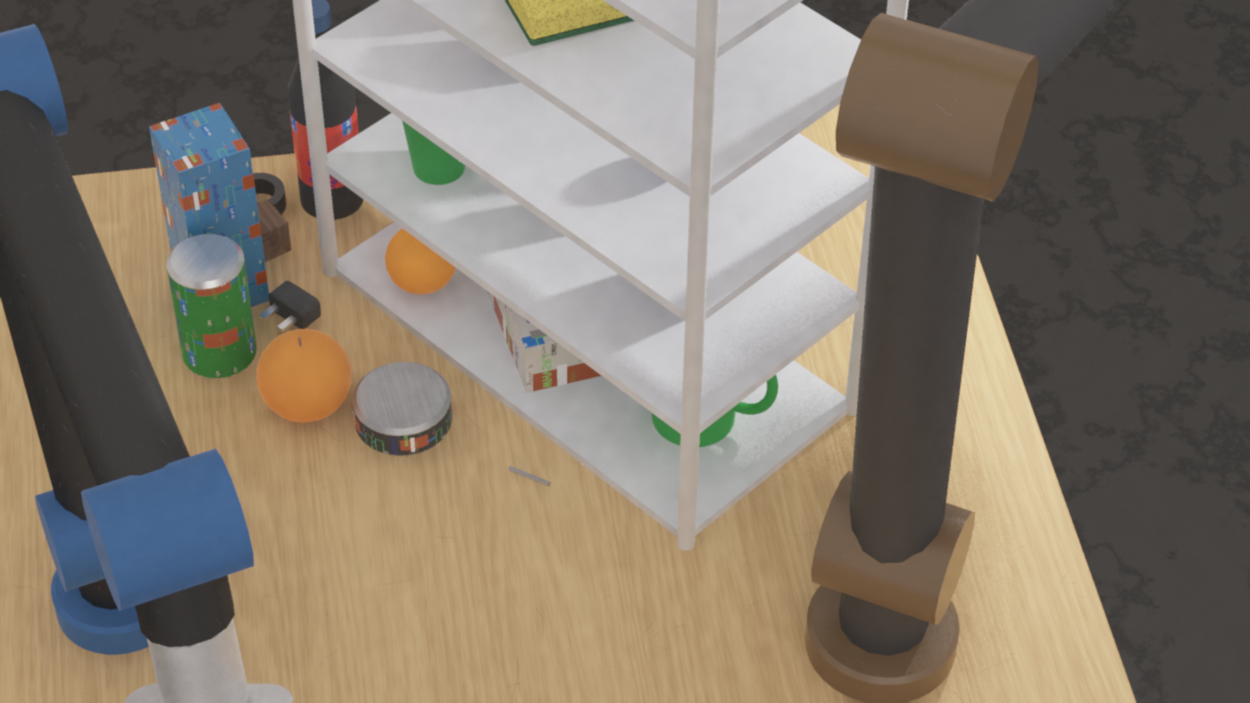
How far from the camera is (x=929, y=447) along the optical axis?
1832 mm

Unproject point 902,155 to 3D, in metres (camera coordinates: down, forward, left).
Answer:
(-0.120, 1.581, -0.170)

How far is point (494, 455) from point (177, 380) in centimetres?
29.5

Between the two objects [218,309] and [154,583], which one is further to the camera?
[218,309]

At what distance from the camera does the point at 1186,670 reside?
317.1cm

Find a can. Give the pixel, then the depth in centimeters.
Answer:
[212,306], 220.1 centimeters

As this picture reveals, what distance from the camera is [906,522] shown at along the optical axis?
1899mm

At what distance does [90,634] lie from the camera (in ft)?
6.720

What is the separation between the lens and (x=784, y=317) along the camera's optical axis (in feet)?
7.010

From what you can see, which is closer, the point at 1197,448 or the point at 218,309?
the point at 218,309

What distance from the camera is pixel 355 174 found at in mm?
2249

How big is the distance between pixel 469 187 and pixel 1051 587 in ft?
1.978

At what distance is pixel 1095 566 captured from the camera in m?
3.281

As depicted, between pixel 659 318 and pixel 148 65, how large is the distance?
6.499 feet

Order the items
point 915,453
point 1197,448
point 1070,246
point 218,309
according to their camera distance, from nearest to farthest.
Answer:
1. point 915,453
2. point 218,309
3. point 1197,448
4. point 1070,246

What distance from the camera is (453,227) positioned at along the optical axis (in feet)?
7.236

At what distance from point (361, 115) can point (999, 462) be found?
1838 millimetres

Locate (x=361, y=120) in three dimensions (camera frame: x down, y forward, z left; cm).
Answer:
(-34.4, 384.0, 39.3)
